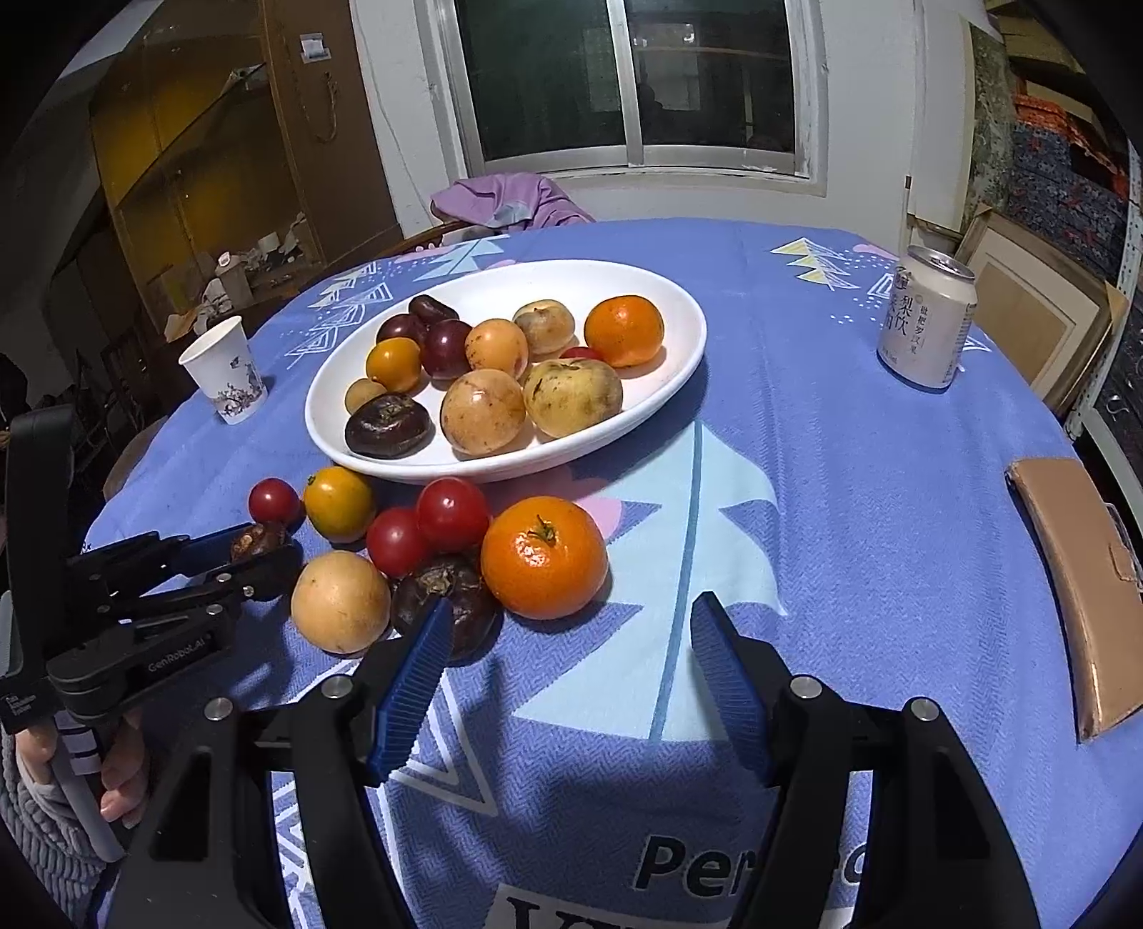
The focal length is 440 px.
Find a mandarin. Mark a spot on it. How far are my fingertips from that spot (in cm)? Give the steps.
Where the fingertips would meet: at (578, 609), depth ~ 12.9 cm
Mandarin: at (543, 554), depth ~ 14.2 cm
Forward = object depth - fingertip depth = 14.2 - 12.9 = 1.3 cm
Right of the fingertips ~ -1.1 cm
Down from the fingertips ~ -1.5 cm
Total distance = sqrt(forward**2 + right**2 + down**2) = sqrt(1.3**2 + (-1.1)**2 + (-1.5)**2) = 2.3 cm
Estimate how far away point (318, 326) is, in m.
0.435
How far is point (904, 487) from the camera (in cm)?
18.0
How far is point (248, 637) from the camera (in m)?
0.168
